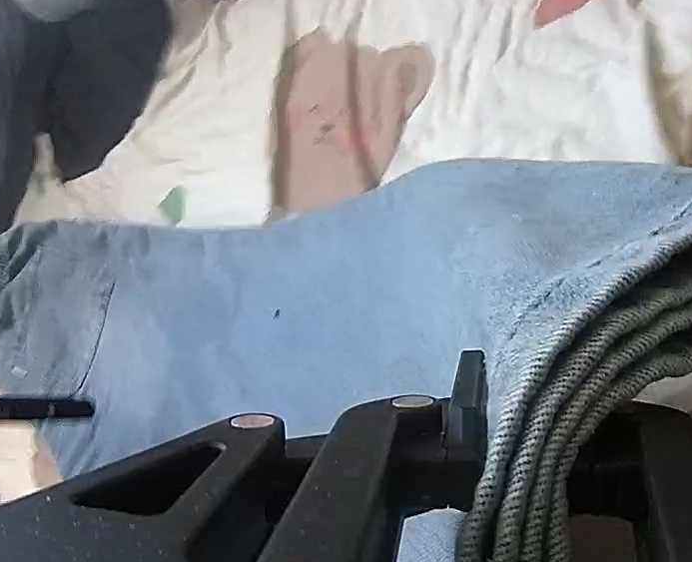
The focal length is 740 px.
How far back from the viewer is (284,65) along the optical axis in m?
0.77

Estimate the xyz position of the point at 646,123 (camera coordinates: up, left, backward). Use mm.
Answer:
(106, -202, -467)

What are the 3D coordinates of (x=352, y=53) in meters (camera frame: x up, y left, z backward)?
(0.222, -0.002, -0.710)

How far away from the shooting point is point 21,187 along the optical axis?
1074mm

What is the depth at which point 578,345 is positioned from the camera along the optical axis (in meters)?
0.09

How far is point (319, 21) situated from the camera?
0.77m

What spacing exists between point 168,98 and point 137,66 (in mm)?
79

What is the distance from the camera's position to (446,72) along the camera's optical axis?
0.62 metres

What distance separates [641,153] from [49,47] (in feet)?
2.91

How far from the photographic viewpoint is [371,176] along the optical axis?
63.1 centimetres

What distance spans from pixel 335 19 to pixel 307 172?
0.607 feet

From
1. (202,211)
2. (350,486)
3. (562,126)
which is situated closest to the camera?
(350,486)

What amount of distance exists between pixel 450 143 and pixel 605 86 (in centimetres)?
13.7

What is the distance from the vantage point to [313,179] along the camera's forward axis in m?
0.67

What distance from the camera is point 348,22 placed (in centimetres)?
73.3

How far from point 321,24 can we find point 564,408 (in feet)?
2.39

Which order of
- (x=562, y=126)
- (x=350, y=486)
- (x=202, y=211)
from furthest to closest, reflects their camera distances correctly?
(x=202, y=211) → (x=562, y=126) → (x=350, y=486)

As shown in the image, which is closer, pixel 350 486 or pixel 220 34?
pixel 350 486

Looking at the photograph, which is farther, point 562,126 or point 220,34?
point 220,34

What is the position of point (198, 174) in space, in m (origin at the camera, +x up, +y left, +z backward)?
(0.110, 0.162, -0.788)

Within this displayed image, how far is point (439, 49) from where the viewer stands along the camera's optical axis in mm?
637

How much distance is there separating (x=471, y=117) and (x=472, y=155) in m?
0.04
